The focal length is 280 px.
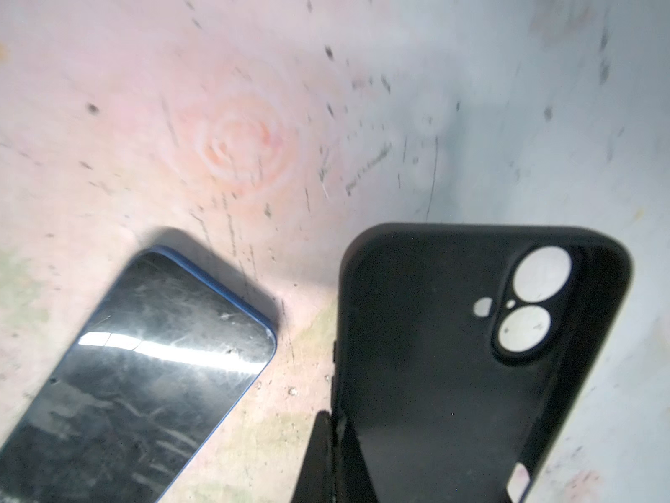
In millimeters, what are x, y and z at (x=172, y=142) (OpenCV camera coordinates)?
(-66, -41, 115)

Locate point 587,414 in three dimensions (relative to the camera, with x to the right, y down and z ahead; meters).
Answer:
(0.169, 0.102, 0.188)

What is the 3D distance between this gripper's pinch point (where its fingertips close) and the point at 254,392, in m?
0.07

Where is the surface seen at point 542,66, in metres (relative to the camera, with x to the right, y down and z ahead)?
(0.095, -0.079, 0.135)

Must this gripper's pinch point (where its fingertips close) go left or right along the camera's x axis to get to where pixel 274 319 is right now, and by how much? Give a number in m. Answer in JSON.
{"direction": "left", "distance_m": 0.027}

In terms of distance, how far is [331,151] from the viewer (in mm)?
127

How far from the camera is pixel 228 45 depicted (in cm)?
11.2

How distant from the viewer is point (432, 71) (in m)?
0.13

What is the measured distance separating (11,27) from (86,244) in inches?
2.87

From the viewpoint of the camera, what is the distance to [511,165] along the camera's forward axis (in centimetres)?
14.2

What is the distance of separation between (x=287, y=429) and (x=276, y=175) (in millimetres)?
124

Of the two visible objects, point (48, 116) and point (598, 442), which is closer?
point (48, 116)

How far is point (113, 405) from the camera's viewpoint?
0.406 feet

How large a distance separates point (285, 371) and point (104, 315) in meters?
0.08

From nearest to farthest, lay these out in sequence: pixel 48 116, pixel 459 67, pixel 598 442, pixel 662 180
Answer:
pixel 48 116
pixel 459 67
pixel 662 180
pixel 598 442

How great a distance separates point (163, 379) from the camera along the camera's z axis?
125mm

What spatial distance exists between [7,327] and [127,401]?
0.06 m

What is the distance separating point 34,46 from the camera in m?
0.10

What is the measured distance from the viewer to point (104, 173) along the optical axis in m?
0.11

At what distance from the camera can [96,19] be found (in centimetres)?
10.4

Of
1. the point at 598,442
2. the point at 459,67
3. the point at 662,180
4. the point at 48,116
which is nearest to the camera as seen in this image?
the point at 48,116

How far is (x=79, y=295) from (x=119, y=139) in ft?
0.21

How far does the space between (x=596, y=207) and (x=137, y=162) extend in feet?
0.74

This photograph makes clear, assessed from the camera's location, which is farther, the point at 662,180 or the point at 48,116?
the point at 662,180

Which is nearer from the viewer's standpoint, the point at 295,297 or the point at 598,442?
the point at 295,297

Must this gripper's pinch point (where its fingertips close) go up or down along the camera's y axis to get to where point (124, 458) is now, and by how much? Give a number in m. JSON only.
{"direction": "down", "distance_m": 0.038}

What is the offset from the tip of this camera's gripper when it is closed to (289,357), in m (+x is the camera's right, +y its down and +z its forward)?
(-0.021, -0.003, 0.050)
